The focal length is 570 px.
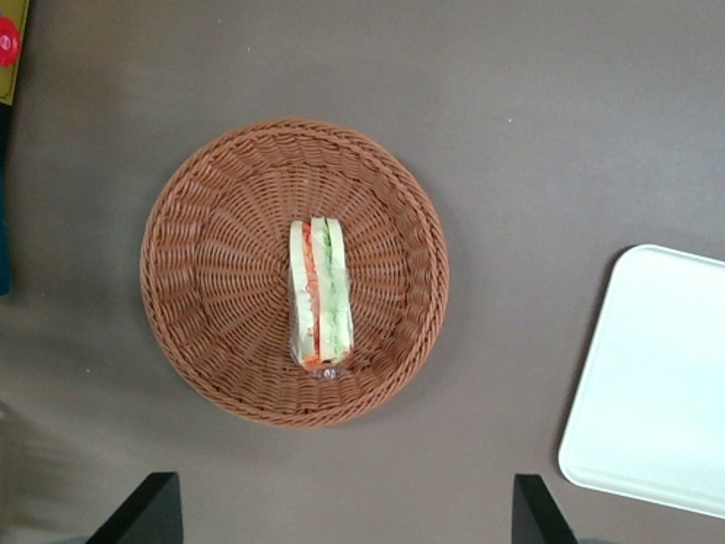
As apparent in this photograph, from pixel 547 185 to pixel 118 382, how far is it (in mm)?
490

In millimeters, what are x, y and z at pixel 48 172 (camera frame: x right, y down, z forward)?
(-316, -99, 592)

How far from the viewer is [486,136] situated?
1.823ft

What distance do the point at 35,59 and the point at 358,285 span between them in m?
0.386

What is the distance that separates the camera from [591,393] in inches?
22.38

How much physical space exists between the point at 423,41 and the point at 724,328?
1.368 ft

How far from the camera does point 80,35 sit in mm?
576

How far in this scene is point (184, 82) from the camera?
574 mm

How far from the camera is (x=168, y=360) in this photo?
60.3 cm

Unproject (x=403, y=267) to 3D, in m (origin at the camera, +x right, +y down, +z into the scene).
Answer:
(0.041, -0.004, 0.560)

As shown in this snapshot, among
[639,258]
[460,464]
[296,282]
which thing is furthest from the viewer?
[460,464]

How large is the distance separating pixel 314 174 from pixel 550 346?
0.972 feet

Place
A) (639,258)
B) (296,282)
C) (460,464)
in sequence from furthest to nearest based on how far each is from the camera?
(460,464) → (639,258) → (296,282)

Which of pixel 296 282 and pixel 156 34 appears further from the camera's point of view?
pixel 156 34

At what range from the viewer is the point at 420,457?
1.944 ft

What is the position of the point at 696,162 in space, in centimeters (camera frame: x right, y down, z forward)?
(32.8, -10.7, 54.1)

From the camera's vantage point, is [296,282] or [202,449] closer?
[296,282]

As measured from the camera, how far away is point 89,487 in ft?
2.050

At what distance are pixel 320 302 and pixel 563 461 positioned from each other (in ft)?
1.025

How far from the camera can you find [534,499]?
0.412 feet

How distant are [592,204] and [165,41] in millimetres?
449

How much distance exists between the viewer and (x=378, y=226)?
0.560 meters

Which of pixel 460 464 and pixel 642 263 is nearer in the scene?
pixel 642 263
